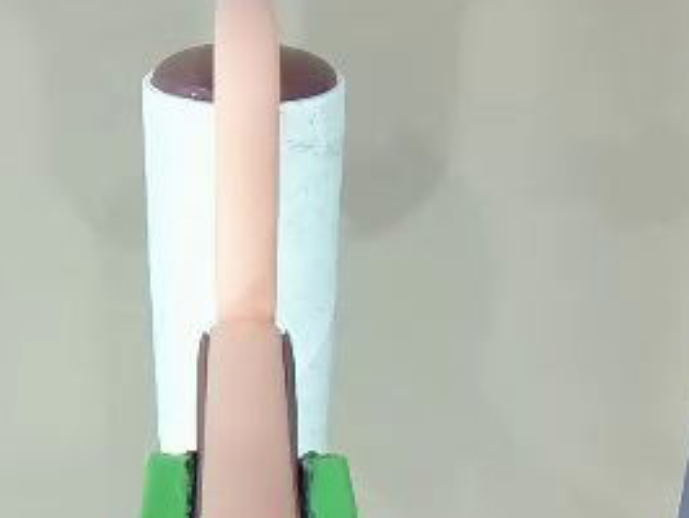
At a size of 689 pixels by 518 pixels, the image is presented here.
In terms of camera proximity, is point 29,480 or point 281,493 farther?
point 29,480

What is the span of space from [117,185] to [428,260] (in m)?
0.111

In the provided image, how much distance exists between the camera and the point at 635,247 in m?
0.315

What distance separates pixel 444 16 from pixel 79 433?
22.0 centimetres

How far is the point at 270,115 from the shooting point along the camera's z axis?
15.9 cm

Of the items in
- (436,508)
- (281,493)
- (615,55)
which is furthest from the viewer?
(436,508)

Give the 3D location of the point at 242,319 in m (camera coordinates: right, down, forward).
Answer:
(-0.017, 0.010, 0.159)

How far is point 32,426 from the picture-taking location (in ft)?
1.217

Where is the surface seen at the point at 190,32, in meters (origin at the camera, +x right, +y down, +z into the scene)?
(-0.049, -0.074, 0.296)

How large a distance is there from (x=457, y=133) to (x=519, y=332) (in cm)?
7.8

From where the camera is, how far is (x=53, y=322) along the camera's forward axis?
34.8 cm

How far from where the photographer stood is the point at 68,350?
0.353 meters

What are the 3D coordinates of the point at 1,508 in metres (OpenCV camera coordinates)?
(-0.154, 0.113, 0.395)

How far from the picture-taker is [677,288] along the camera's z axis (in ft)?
1.053

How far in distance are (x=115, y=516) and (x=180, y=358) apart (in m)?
0.219

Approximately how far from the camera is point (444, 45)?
291 mm

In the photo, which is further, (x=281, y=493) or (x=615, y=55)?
(x=615, y=55)

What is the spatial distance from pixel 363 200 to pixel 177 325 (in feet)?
0.429

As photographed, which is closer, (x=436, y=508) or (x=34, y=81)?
(x=34, y=81)

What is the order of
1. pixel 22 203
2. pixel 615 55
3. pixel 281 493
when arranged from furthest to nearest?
pixel 22 203, pixel 615 55, pixel 281 493

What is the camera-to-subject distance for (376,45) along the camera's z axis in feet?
0.961

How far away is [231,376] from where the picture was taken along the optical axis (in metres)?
0.146

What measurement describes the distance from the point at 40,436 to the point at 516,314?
20.0 cm
